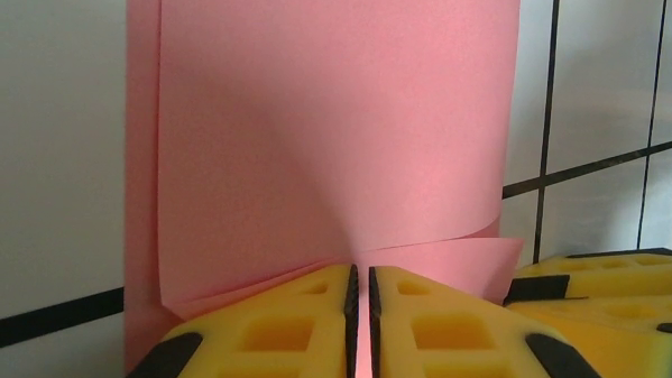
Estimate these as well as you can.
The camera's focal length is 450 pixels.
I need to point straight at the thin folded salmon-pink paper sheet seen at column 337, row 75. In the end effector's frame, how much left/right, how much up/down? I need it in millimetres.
5 mm left, 42 mm up
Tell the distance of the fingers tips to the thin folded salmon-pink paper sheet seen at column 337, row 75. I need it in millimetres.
44 mm
